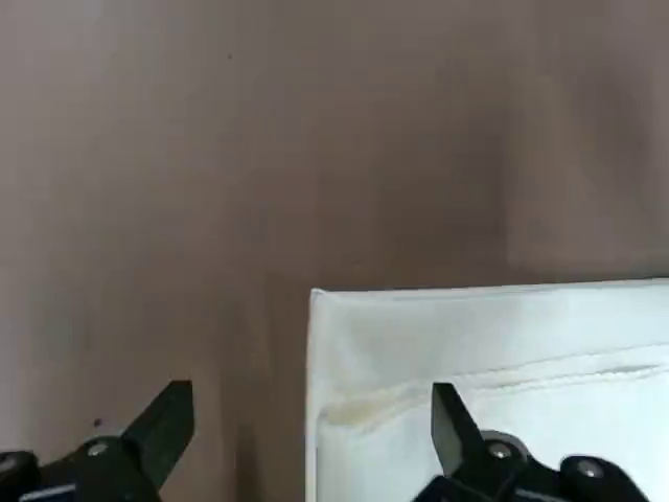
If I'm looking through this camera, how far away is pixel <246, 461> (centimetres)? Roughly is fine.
20 centimetres, roughly.
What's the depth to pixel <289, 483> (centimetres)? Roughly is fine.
20 centimetres or so.
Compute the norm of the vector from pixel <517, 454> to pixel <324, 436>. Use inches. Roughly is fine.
My estimate is 5 inches.
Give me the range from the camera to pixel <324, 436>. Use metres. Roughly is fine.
0.20 metres or so.
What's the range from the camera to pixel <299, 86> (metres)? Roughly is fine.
Its depth is about 0.21 metres.
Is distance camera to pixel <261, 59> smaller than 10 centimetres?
No
